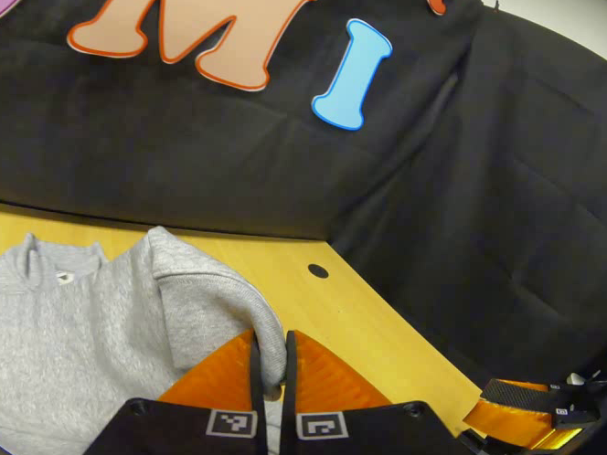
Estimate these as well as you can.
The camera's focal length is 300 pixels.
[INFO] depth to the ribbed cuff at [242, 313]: 13.7 centimeters
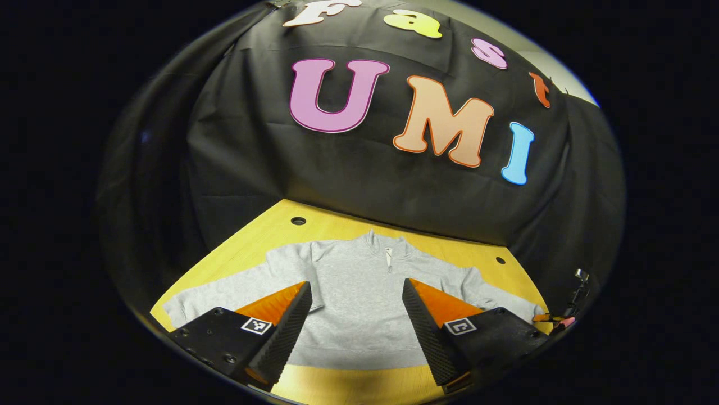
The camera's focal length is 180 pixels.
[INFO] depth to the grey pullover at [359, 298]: 32.4 centimeters
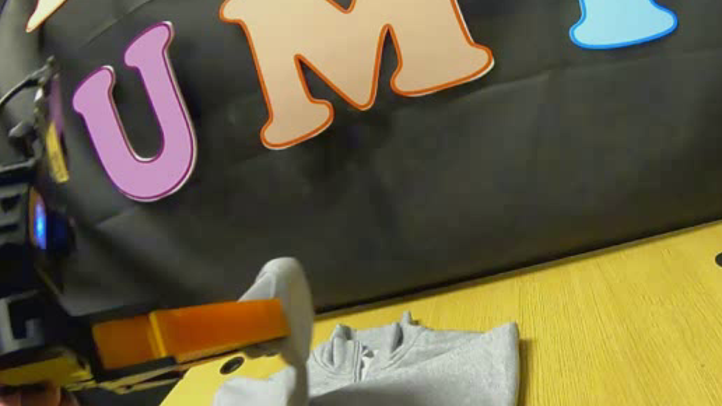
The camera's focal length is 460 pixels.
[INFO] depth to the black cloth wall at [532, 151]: 61.5 centimeters
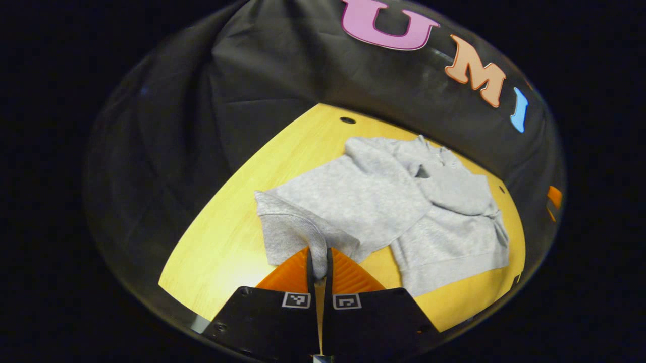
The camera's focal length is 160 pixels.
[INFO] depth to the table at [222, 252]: 14.6 centimeters
